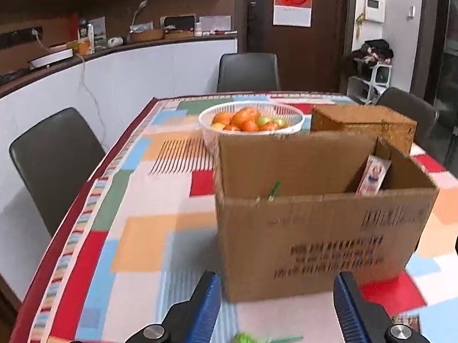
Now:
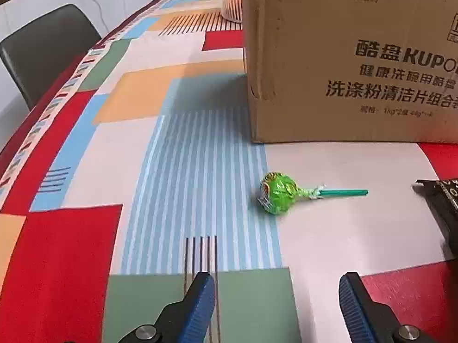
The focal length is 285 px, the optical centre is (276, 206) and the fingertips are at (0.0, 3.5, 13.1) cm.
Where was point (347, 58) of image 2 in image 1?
[285, 257]
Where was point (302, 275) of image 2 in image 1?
out of view
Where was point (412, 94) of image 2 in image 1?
[339, 265]
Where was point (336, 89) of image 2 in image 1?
[280, 273]
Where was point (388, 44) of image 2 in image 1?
[314, 244]
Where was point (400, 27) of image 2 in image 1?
[322, 232]
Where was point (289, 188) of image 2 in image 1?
out of view
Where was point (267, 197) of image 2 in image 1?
out of view
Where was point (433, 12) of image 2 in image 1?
[346, 218]
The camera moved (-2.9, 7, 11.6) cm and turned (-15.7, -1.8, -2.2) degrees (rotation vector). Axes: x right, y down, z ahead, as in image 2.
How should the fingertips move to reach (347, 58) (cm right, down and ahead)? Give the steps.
Same point in image 1: (285, 257)
Lens distortion: too large to triangulate
Estimated depth ≈ 16.5 cm
Right of the camera ≈ 4.6 cm
Down from the camera ≈ -9.7 cm
Offset = (right, down, depth) − fingertips = (4.6, -9.7, 16.5) − (0.0, 3.5, 13.1) = (4.6, -13.2, 3.4) cm
Between the fingers? no
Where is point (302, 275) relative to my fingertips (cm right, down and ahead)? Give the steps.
Same point in image 1: out of view, so can't triangulate
Estimated depth ≈ 15.5 cm
Right of the camera = (x − centre x) × depth / focal length = (302 − 276) × 15.5 / 285 = 1.4 cm
Down from the camera = (y − centre y) × depth / focal length = (275 − 206) × 15.5 / 285 = 3.8 cm
Offset = (right, down, depth) − fingertips = (1.4, 3.8, 15.5) − (0.0, 3.5, 13.1) = (1.4, 0.3, 2.4) cm
Between the fingers? no
